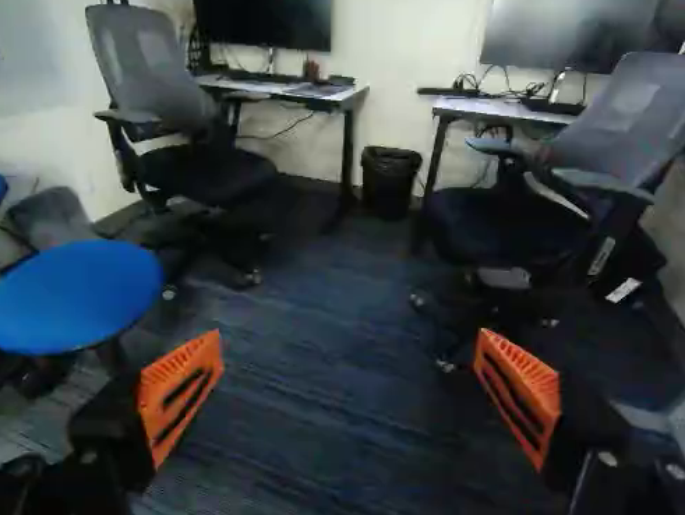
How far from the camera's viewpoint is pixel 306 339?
1328 millimetres

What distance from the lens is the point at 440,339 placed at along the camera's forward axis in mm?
1367

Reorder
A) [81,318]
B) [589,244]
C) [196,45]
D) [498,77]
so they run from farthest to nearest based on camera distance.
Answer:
[196,45]
[498,77]
[589,244]
[81,318]

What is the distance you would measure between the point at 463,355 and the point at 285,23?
1.984m

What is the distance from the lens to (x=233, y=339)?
1305 millimetres

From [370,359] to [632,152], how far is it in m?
1.033

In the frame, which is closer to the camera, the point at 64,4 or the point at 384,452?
the point at 384,452

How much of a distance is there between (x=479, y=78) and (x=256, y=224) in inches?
61.37

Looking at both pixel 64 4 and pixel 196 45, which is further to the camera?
pixel 196 45

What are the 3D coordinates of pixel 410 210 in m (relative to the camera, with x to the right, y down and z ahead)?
(0.483, -0.336, 2.377)

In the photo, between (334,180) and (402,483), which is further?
(334,180)

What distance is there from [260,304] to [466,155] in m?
1.590

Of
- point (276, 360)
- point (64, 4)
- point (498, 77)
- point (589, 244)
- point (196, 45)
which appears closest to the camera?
point (589, 244)

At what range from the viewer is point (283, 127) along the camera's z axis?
8.064 feet

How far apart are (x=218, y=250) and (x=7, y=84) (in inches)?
41.98

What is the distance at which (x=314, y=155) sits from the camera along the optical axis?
2502 millimetres

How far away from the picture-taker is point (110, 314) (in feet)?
2.150

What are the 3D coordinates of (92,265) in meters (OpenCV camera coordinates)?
(-0.552, 0.019, 0.731)

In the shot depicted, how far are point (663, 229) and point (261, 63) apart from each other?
2.535m

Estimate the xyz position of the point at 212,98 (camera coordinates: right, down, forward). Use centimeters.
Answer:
(-60.2, -73.5, 155.1)

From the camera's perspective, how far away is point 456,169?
2203mm

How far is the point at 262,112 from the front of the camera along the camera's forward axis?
244.1 centimetres

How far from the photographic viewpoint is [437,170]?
7.047 feet
